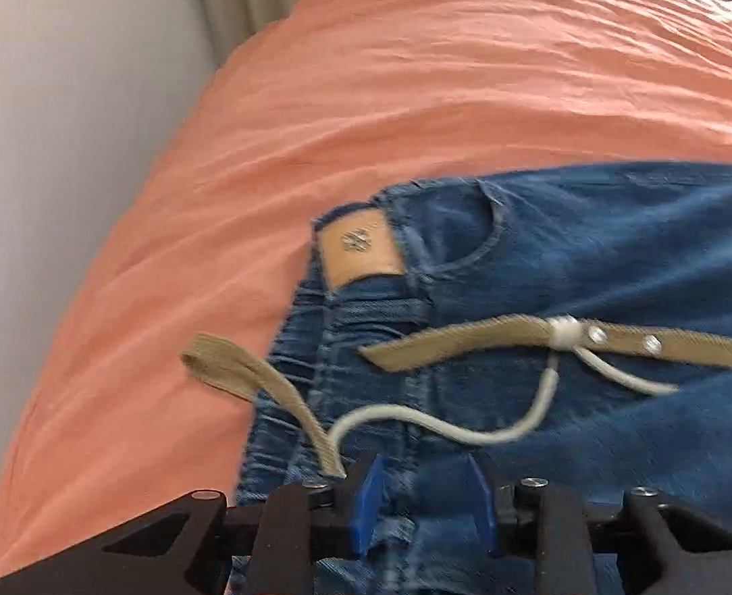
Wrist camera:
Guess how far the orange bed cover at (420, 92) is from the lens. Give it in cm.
53.2 cm
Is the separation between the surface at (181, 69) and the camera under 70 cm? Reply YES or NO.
NO
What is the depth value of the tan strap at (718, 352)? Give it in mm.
234 mm
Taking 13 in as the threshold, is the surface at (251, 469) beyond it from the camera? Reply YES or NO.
NO
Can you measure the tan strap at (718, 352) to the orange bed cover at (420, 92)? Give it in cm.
41.7 cm
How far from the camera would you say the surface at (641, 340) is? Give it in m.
0.250 m
